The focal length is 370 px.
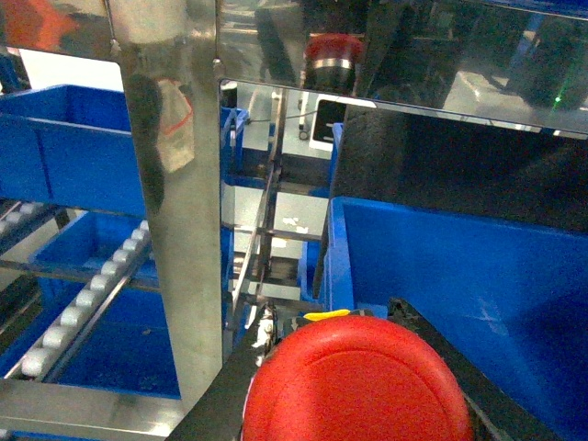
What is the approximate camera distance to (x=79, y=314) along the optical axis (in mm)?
484

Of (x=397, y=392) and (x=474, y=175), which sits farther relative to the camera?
(x=474, y=175)

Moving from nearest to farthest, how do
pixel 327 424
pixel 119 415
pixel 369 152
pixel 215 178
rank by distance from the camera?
pixel 327 424, pixel 215 178, pixel 119 415, pixel 369 152

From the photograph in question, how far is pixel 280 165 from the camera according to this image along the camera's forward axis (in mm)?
970

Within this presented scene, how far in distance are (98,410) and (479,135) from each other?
50.4 centimetres

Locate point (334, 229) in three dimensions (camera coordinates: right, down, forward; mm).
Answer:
(37, 0, 415)

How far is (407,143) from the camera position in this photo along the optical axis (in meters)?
0.440

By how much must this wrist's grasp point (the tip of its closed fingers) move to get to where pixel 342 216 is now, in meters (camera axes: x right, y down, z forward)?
(0.039, -0.038, 0.338)

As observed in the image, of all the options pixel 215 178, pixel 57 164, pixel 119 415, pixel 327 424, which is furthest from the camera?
pixel 57 164

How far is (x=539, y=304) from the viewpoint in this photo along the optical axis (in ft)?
1.785

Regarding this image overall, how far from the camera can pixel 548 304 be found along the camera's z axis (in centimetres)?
54.3

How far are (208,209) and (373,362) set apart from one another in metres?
0.125

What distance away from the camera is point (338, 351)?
0.211 ft

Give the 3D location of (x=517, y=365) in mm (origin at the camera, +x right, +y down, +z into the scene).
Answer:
(292, 184, 500)

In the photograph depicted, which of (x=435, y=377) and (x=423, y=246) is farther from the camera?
(x=423, y=246)

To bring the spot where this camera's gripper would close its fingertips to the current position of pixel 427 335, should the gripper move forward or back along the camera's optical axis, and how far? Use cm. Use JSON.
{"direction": "back", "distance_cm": 3.2}

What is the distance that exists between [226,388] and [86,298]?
534mm

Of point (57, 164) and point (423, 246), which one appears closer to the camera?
point (423, 246)

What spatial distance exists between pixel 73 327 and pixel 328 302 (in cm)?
34.4

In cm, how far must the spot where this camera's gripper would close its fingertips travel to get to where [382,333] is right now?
3.2

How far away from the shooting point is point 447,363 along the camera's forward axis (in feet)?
0.214

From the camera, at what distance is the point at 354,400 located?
0.062m

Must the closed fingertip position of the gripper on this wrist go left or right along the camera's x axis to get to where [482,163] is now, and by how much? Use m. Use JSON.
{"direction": "right", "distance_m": 0.211}

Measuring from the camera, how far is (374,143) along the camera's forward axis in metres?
0.442

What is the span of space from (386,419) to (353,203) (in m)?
0.411

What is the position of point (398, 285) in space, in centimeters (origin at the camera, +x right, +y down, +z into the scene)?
(13.8, 8.0, 53.3)
